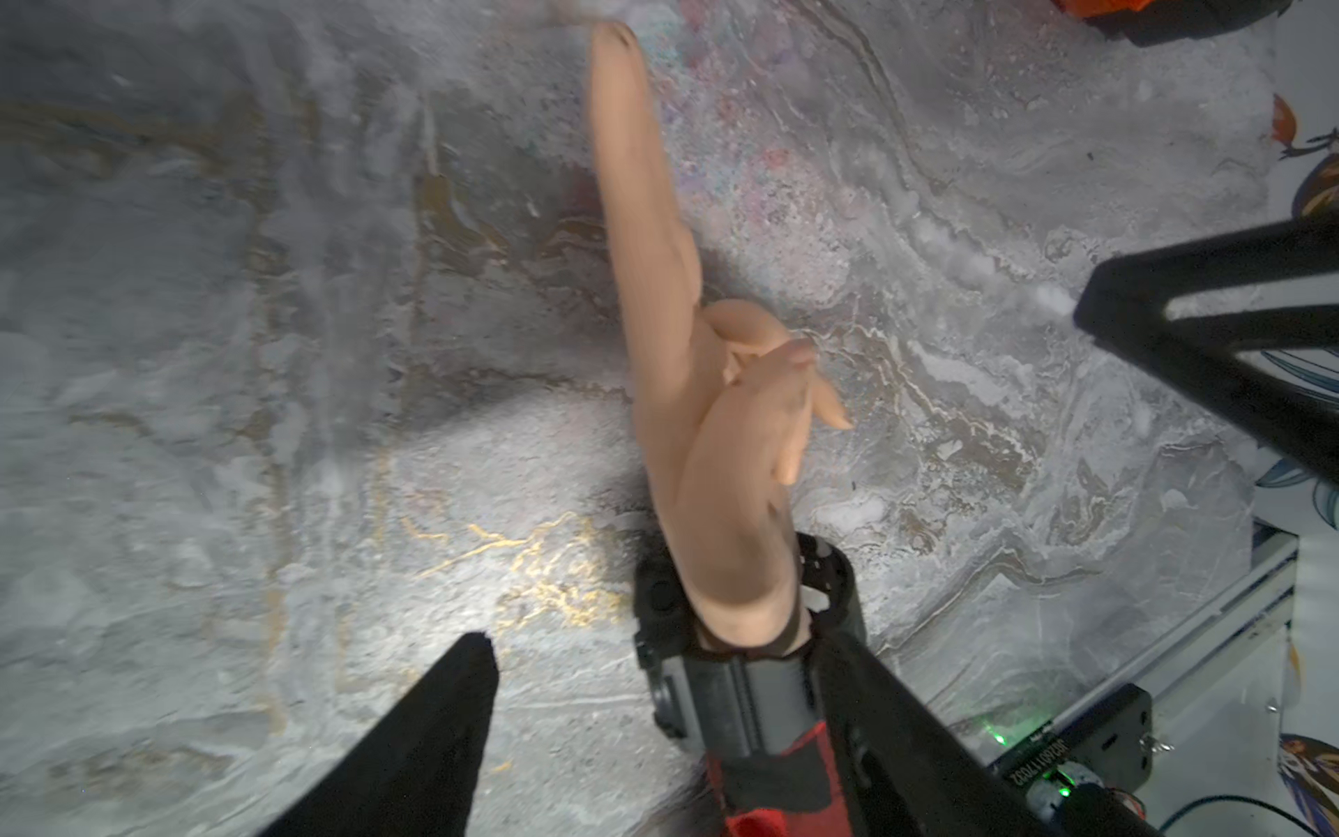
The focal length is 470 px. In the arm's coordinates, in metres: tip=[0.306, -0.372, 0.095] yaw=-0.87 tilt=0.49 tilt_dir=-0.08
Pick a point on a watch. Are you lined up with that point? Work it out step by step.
Watch: at (733, 695)
Spot straight below the gripper: (581, 517)
Gap right in the picture ≈ 0.029 m
Gap up in the picture ≈ -0.031 m
Picture right, in the arm's axes = (cos(yaw), sin(yaw)) = (cos(-0.87), sin(-0.87)) = (0.645, -0.764)
Picture up, in the arm's axes = (-sin(yaw), cos(yaw)) = (0.764, 0.645)
Move = gap right * picture right + gap up * picture up = 0.029 * (0.645, -0.764) + (-0.031) * (0.764, 0.645) = (-0.005, -0.042) m
Target = tip + move = (0.306, -0.372) + (-0.005, -0.042) = (0.301, -0.414) m
Distance to move = sqrt((-0.005)^2 + (-0.042)^2) = 0.042 m
Lined up (within 0.02 m)? 0.042 >= 0.02, so no
